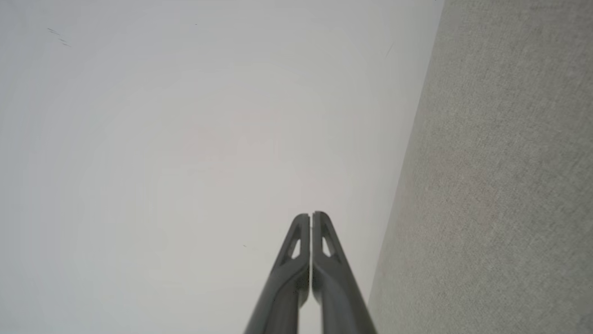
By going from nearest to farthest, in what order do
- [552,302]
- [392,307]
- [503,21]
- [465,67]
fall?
[552,302] → [503,21] → [465,67] → [392,307]

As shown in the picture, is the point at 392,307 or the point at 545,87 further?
the point at 392,307

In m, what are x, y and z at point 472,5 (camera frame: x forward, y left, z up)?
(0.243, -0.160, 0.147)

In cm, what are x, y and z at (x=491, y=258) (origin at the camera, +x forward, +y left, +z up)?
(19.6, -14.4, -6.7)

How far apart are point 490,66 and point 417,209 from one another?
187 mm

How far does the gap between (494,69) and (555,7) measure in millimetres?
57

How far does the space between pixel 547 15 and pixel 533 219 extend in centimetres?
12.4

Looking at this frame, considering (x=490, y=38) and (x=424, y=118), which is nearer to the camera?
(x=490, y=38)

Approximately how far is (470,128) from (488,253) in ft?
0.339

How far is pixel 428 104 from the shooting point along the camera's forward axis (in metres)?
0.333

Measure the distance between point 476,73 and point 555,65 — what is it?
0.081m

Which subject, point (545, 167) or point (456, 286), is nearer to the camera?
point (545, 167)

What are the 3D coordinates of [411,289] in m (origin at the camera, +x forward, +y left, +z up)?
(0.351, -0.149, -0.159)

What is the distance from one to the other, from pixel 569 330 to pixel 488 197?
0.094 metres

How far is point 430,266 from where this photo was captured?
29.7cm

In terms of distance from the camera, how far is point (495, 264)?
19.2 centimetres

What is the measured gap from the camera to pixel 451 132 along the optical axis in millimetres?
266

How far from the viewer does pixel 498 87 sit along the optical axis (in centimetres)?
20.0

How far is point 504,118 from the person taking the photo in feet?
0.627

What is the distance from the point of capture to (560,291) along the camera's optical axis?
5.53 inches

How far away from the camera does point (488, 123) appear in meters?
0.208

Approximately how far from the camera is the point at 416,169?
13.96 inches

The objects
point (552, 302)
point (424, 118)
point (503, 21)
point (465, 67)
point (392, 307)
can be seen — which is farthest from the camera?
point (392, 307)
